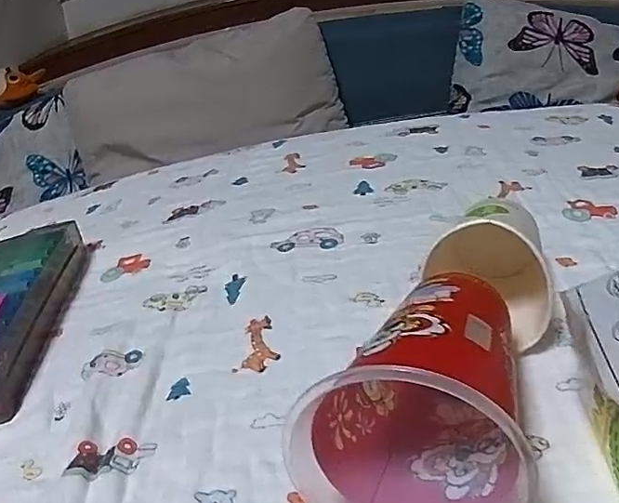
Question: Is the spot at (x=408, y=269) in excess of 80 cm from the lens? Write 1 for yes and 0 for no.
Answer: 0

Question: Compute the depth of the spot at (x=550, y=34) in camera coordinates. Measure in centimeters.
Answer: 116.0 cm.

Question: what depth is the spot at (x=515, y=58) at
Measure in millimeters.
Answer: Maybe 1173 mm.

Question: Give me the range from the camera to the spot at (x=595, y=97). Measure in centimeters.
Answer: I'd estimate 114.9 cm.

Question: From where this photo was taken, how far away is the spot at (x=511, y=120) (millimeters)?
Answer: 613 mm.

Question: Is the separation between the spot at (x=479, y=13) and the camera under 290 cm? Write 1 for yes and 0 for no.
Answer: 1

